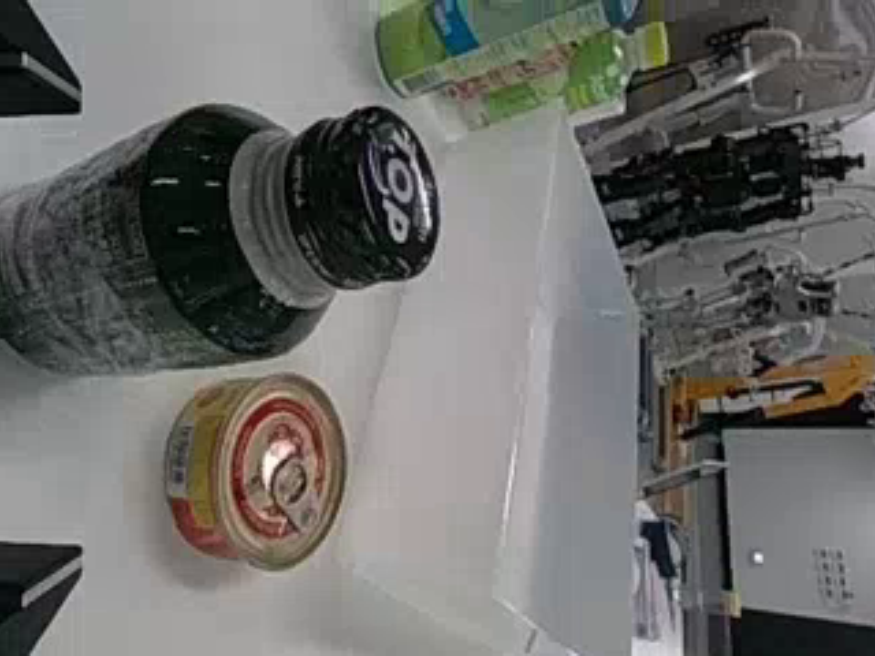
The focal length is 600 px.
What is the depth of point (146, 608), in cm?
21.1
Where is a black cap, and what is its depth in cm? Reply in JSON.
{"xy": [359, 198], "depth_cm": 11.8}
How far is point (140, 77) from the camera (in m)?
0.230
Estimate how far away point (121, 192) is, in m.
0.136
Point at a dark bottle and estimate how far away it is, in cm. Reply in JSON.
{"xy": [72, 269], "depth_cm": 14.6}
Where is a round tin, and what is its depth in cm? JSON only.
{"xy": [258, 474], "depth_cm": 22.8}
